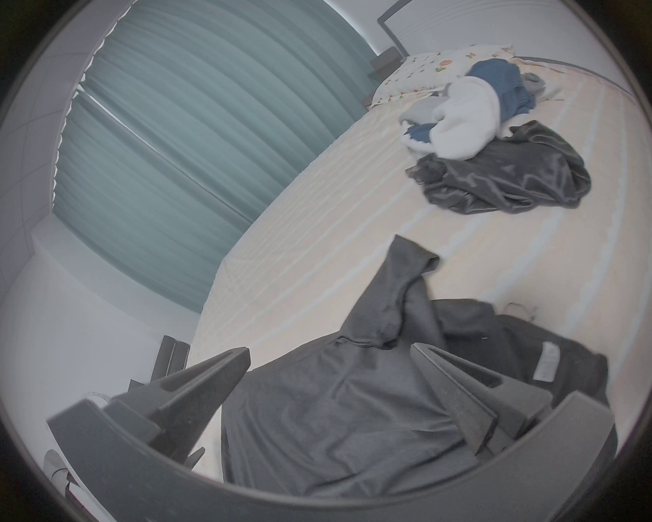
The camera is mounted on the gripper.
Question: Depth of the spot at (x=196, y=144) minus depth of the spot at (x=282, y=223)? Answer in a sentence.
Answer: The distance from the camera to the spot at (x=196, y=144) minus the distance to the spot at (x=282, y=223) comes out to 306 millimeters.

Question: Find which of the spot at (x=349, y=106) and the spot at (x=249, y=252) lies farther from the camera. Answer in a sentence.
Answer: Ranking the spot at (x=349, y=106) and the spot at (x=249, y=252) by depth, the farther comes out as the spot at (x=349, y=106).

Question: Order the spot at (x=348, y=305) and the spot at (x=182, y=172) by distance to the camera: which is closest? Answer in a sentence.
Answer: Measured from the camera, the closer of the spot at (x=348, y=305) and the spot at (x=182, y=172) is the spot at (x=348, y=305).

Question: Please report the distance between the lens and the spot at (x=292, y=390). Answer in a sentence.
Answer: The camera sees the spot at (x=292, y=390) at a depth of 221 millimeters.

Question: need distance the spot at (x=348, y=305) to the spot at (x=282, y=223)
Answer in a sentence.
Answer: The vector from the spot at (x=348, y=305) to the spot at (x=282, y=223) has a length of 523 millimeters.

